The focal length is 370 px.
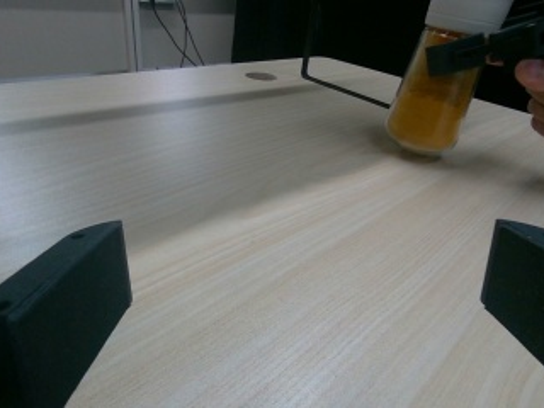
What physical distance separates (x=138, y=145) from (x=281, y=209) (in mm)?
177

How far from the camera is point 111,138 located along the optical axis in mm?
389

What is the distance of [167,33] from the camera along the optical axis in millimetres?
1654

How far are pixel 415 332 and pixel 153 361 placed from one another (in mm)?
145

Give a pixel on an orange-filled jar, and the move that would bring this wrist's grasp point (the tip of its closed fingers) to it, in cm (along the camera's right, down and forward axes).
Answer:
(429, 101), offset (15.7, -11.7, 27.9)

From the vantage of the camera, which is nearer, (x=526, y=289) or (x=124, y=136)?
(x=526, y=289)

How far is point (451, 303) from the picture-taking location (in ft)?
0.78

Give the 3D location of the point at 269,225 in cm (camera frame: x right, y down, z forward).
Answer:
(-0.2, 1.7, 28.8)

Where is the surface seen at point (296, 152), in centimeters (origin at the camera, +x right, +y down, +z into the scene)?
(2.8, -5.8, 41.4)

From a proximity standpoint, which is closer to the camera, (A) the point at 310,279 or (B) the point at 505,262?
(B) the point at 505,262

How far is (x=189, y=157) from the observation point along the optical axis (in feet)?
1.22

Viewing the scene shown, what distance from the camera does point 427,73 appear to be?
38.4 centimetres

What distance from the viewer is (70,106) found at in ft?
1.49

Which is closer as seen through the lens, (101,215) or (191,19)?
(101,215)

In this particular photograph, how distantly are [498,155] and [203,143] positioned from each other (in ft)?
1.26

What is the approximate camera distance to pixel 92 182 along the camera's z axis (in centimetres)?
31.0

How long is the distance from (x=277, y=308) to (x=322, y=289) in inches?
1.34

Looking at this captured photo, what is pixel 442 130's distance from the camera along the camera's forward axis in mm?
404
